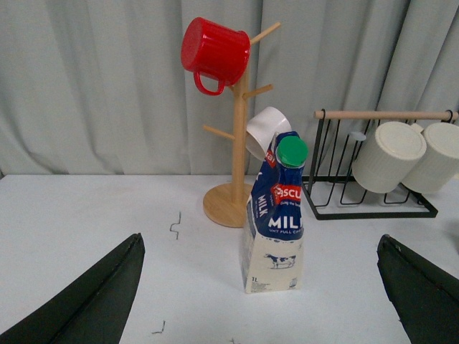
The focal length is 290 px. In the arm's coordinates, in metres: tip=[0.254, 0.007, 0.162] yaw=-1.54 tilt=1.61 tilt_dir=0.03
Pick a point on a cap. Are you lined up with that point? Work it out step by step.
Cap: pixel (292, 148)
Going straight down, the gripper lands: below the image
Gap right in the image ≈ 0.057 m
Gap up in the image ≈ 0.182 m
Image right, in the arm's axes = (cos(yaw), sin(yaw)) = (cos(-1.54), sin(-1.54)) = (0.031, -1.000)
Image up, in the arm's axes = (-sin(yaw), cos(yaw)) = (1.000, 0.031)
Move = gap right × image right + gap up × image up = 0.057 × (0.031, -1.000) + 0.182 × (1.000, 0.031) = (0.184, -0.051) m
Target = tip + move = (0.254, 0.007) + (0.184, -0.051) = (0.438, -0.044) m
Length of the move = √(0.184² + (-0.051)²) = 0.191 m
Lined up (within 0.02 m)? 0.191 ≥ 0.02, so no
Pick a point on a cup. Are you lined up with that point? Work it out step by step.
Cup: pixel (216, 50)
Going straight down, the gripper lands: below the image
Gap right in the image ≈ -0.024 m
Gap up in the image ≈ 0.296 m
Image right, in the arm's axes = (cos(yaw), sin(yaw)) = (cos(-1.54), sin(-1.54)) = (0.031, -1.000)
Image up, in the arm's axes = (-sin(yaw), cos(yaw)) = (1.000, 0.031)
Move = gap right × image right + gap up × image up = -0.024 × (0.031, -1.000) + 0.296 × (1.000, 0.031) = (0.295, 0.033) m
Target = tip + move = (0.254, 0.007) + (0.295, 0.033) = (0.549, 0.040) m
Length of the move = √(0.295² + 0.033²) = 0.297 m
Lined up (within 0.02 m)? 0.297 ≥ 0.02, so no
